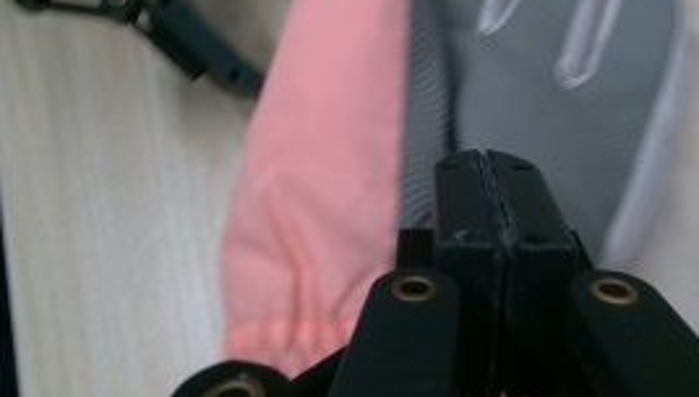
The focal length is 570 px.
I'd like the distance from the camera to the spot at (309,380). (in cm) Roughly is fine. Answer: 7 centimeters or so.
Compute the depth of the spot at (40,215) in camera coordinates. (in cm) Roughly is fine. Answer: Depth: 20 centimeters.
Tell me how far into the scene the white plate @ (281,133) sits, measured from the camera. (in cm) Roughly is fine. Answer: I can't see the white plate here.
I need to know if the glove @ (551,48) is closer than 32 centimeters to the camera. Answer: yes
